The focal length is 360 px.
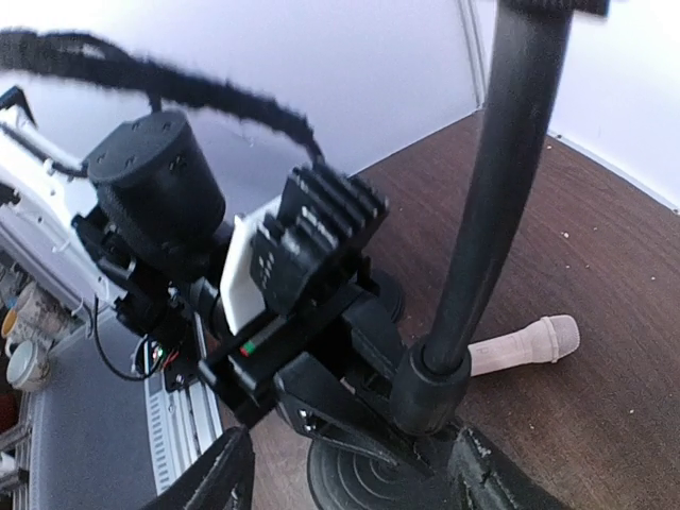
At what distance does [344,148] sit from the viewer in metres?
0.696

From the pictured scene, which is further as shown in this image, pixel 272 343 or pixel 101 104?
pixel 101 104

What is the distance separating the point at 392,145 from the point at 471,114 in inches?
7.27

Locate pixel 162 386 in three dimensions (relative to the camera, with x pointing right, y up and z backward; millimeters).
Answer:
(-281, -205, -479)

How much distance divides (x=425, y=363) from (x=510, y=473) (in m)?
0.042

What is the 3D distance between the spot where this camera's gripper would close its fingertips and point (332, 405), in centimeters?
4.2

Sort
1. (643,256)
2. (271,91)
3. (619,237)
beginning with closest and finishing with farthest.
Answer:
(643,256) < (619,237) < (271,91)

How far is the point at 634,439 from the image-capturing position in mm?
244

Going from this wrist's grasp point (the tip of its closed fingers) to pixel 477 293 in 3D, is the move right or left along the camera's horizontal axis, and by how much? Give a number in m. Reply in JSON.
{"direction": "right", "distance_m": 0.027}

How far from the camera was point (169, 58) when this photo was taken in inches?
18.42

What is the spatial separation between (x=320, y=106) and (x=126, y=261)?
51.0cm

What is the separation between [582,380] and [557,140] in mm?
445

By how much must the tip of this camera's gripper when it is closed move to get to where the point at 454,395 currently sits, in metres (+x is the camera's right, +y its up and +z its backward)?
(0.032, 0.011, -0.009)

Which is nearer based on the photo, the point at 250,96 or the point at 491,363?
the point at 491,363

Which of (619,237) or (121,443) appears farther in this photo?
(121,443)

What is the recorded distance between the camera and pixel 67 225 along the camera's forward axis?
208 mm

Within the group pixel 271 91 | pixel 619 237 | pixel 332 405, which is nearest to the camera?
pixel 332 405

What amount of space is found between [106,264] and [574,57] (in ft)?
2.228

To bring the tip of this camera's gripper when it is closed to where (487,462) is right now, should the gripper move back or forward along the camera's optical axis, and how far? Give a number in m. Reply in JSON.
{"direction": "back", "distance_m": 0.024}

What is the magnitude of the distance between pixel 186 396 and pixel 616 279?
59.9 cm

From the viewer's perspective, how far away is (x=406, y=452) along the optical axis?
0.132 meters

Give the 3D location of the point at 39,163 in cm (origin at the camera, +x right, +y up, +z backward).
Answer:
(-24.8, 7.3, -21.3)

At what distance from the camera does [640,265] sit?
0.358 m

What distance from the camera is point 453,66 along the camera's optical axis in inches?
26.88

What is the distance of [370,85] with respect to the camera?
640 millimetres

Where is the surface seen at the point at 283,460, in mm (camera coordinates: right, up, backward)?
(-70, -236, -359)

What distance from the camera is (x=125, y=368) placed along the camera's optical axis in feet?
1.735
